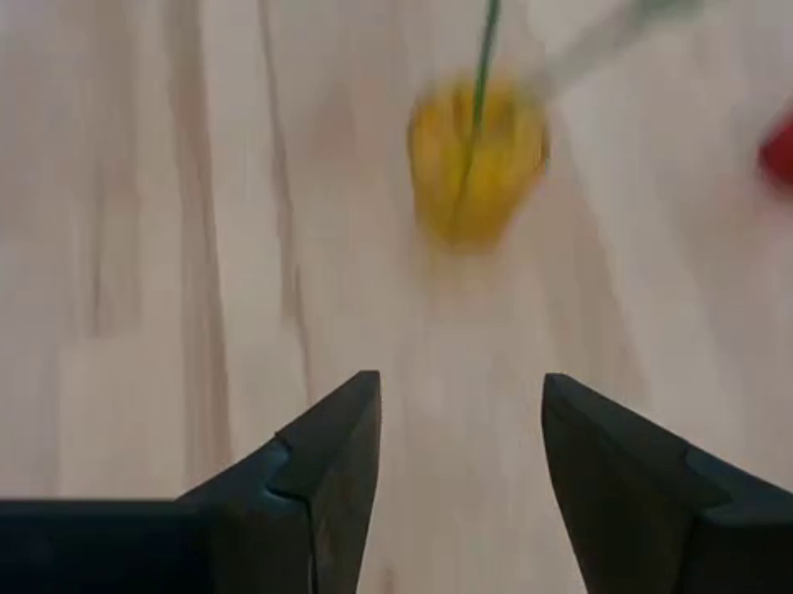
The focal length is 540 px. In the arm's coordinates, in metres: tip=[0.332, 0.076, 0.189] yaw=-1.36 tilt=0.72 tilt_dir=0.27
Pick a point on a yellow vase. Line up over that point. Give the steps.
Yellow vase: pixel (474, 152)
Going straight down, the gripper lands at: (452, 457)
Error right in the picture ≈ 0.011 m
Error up in the picture ≈ 0.128 m
Picture right, in the arm's axes = (cos(yaw), sin(yaw)) = (cos(-1.36), sin(-1.36)) = (0.209, -0.978)
Picture up, in the arm's axes = (-sin(yaw), cos(yaw)) = (0.978, 0.209)
Move = error right * picture right + error up * picture up = 0.011 * (0.209, -0.978) + 0.128 * (0.978, 0.209) = (0.127, 0.016) m
Target = tip + move = (0.332, 0.076) + (0.127, 0.016) = (0.459, 0.092) m
Length of the move = sqrt(0.127^2 + 0.016^2) = 0.128 m
Lined up to begin with (within 0.02 m)? 0.128 >= 0.02, so no
